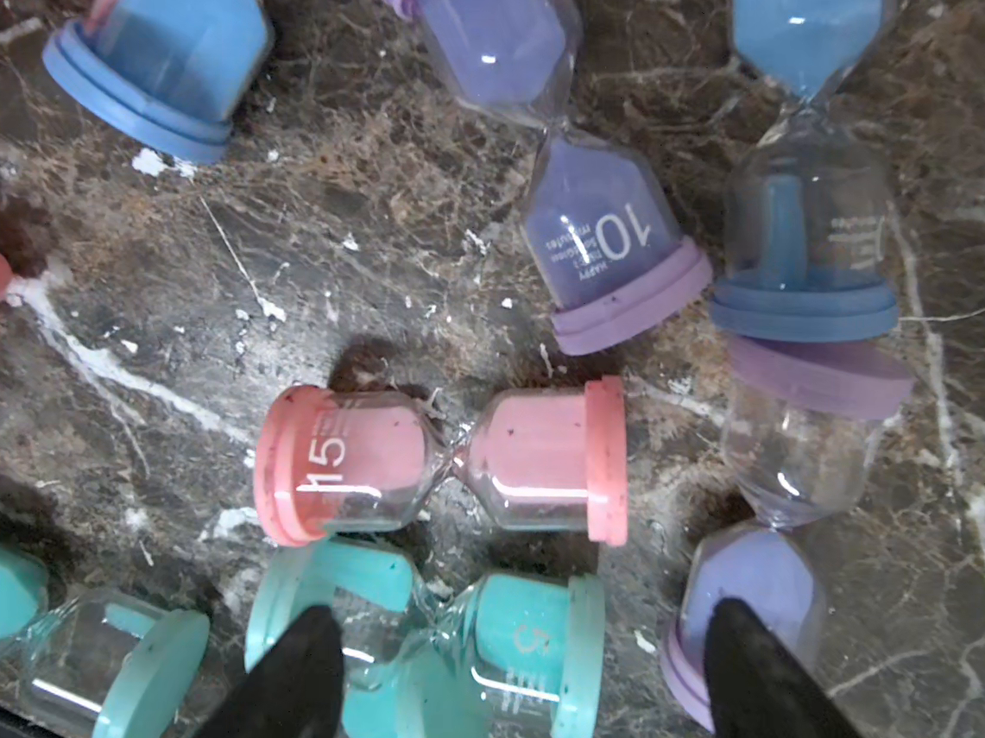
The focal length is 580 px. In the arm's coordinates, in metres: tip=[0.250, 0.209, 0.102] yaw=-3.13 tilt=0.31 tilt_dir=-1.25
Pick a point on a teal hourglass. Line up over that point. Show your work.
Teal hourglass: at (530, 649)
Going straight down, the gripper lands at: (546, 477)
Gap right in the image ≈ -0.005 m
Gap up in the image ≈ -0.052 m
Image right, in the arm's axes = (cos(yaw), sin(yaw)) = (cos(-3.13), sin(-3.13)) = (-1.000, -0.012)
Image up, in the arm's axes = (-sin(yaw), cos(yaw)) = (0.012, -1.000)
Move = gap right × image right + gap up × image up = -0.005 × (-1.000, -0.012) + (-0.052) × (0.012, -1.000) = (0.004, 0.052) m
New position = tip + move = (0.250, 0.209) + (0.004, 0.052) = (0.254, 0.261) m
Distance to move = √(0.004² + 0.052²) = 0.052 m
Lined up before moving (within 0.02 m)? 0.052 ≥ 0.02, so no
